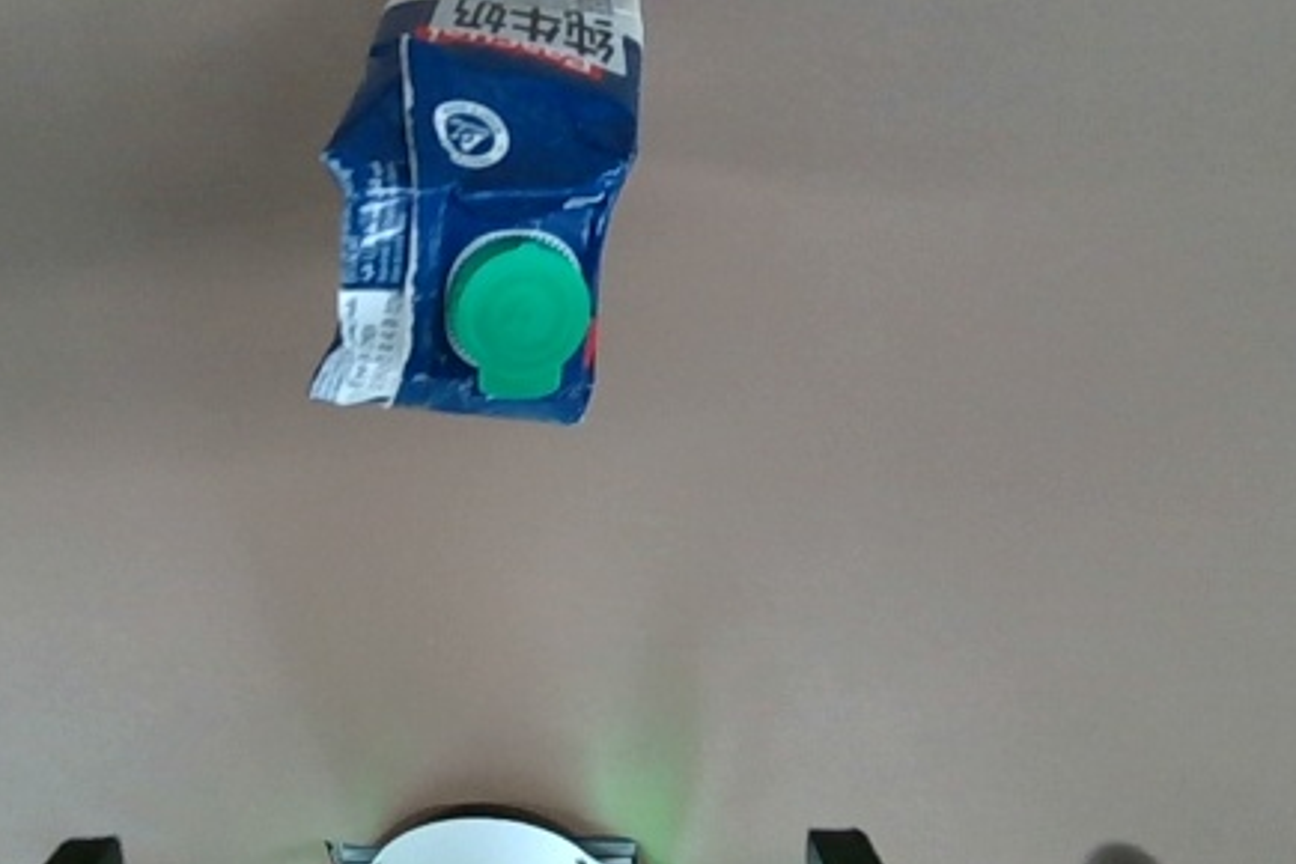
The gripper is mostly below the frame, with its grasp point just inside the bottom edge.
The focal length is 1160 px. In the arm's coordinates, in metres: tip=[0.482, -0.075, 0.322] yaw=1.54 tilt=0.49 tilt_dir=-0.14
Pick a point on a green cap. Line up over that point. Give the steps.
Green cap: at (519, 308)
Where the gripper would land: (519, 392)
Gap right in the image: about 0.000 m
Gap up in the image: about 0.019 m
Image right, in the arm's axes = (cos(yaw), sin(yaw)) = (cos(1.54), sin(1.54)) = (0.031, 1.000)
Image up, in the arm's axes = (-sin(yaw), cos(yaw)) = (-1.000, 0.031)
Move = gap right * image right + gap up * image up = 0.000 * (0.031, 1.000) + 0.019 * (-1.000, 0.031) = (-0.019, 0.001) m
Target = tip + move = (0.482, -0.075) + (-0.019, 0.001) = (0.463, -0.074) m
Distance to move = sqrt((-0.019)^2 + 0.001^2) = 0.019 m
Lined up before the move (within 0.02 m)? 0.019 < 0.02, so yes
